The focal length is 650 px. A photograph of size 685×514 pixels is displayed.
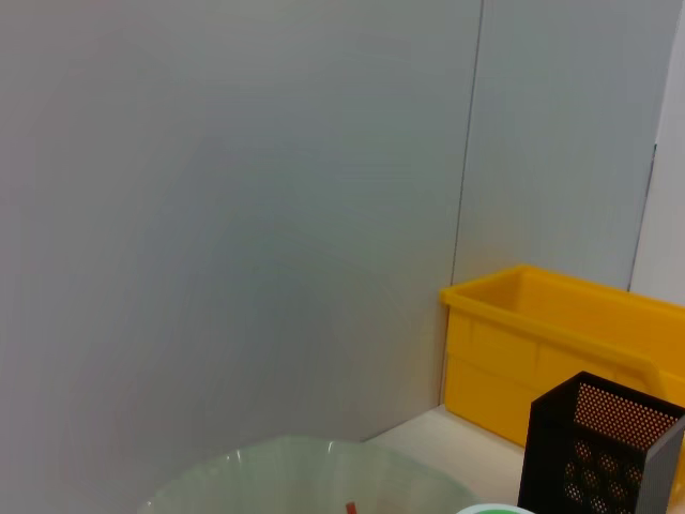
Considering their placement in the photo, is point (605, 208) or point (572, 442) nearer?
point (572, 442)

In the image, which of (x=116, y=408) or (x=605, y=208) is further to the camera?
(x=605, y=208)

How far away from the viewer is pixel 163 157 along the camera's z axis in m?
0.352

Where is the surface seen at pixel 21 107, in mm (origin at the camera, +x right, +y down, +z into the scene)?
(-141, -68, 296)

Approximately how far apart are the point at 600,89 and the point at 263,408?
1.618ft

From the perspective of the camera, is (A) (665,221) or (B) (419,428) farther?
(A) (665,221)

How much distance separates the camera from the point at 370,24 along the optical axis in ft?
1.423

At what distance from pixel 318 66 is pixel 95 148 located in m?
0.153

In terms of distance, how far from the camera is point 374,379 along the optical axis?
0.539m

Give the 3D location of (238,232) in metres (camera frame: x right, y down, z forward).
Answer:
(-0.059, -0.017, 0.400)

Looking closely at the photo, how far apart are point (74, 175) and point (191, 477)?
0.648 feet

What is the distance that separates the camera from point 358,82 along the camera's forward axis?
43.9cm

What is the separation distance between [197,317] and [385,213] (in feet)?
0.567

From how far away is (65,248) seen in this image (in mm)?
327

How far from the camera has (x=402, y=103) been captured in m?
0.477

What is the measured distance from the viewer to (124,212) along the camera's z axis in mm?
344

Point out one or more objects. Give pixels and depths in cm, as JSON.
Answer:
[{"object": "trash can", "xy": [557, 353], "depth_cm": 51.0}, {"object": "pen holder", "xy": [599, 450], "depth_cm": 38.1}]

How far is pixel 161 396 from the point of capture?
1.284ft
